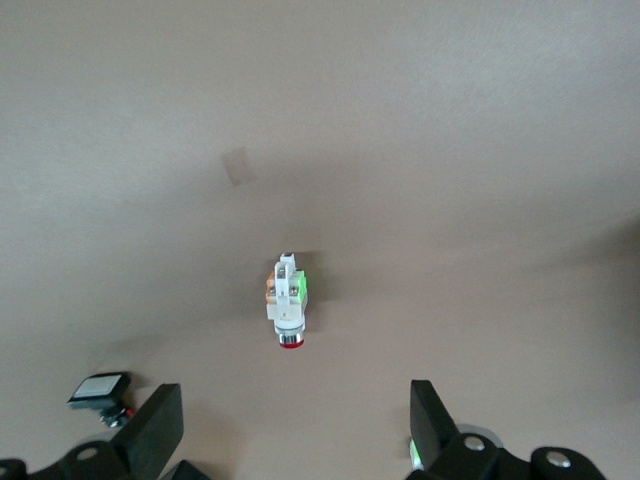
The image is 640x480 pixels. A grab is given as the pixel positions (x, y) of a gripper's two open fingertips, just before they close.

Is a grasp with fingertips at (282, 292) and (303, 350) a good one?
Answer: No

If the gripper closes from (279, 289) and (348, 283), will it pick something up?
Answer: No

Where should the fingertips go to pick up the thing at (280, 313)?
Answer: [[262, 297], [318, 298]]

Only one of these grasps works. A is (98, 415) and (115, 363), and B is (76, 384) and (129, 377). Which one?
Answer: B

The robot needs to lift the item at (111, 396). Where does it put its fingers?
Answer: [[68, 390], [143, 382]]

